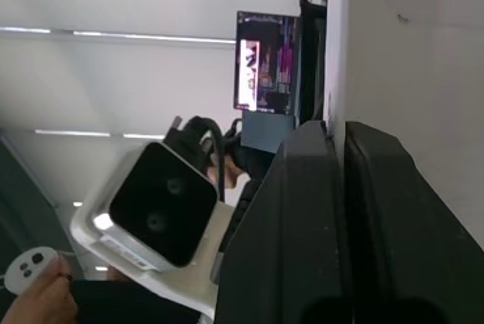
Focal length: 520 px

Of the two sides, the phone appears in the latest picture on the left.
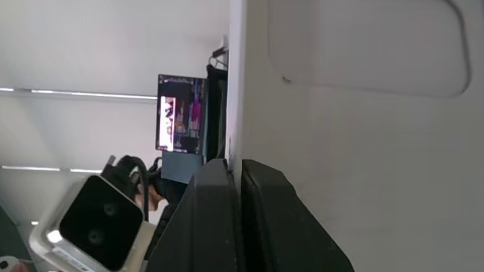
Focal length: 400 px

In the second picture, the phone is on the left.
